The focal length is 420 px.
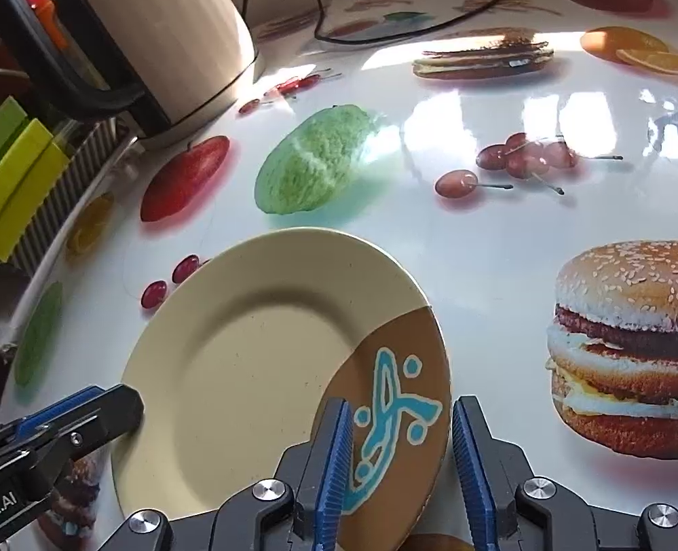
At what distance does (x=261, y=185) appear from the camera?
0.774 ft

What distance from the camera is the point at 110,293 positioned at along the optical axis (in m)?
0.248

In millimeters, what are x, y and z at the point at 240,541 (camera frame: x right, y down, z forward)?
(-19, 46, 62)

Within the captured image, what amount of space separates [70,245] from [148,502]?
0.916ft

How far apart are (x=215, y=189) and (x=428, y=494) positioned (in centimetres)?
21.9

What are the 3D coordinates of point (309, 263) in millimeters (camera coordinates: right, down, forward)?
(-12, -5, 163)

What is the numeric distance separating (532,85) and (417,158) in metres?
0.084

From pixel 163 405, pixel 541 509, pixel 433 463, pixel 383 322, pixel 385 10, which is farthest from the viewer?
pixel 385 10

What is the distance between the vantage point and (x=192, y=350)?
0.174 metres

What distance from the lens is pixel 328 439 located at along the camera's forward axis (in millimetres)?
99

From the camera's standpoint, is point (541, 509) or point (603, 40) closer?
point (541, 509)

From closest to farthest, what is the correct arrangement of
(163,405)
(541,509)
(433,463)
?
(541,509), (433,463), (163,405)

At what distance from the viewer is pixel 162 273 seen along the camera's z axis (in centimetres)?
23.2

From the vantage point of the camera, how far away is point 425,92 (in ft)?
0.749

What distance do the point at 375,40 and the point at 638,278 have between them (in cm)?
27.3

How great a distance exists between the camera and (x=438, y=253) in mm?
161

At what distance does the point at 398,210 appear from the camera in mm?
182

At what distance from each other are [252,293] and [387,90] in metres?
0.158

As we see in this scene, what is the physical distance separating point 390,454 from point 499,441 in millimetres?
34

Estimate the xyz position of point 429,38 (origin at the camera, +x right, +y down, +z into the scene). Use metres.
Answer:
(0.061, -0.179, 0.272)

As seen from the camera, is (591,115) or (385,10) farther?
(385,10)

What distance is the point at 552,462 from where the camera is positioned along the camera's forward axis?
10.3 cm
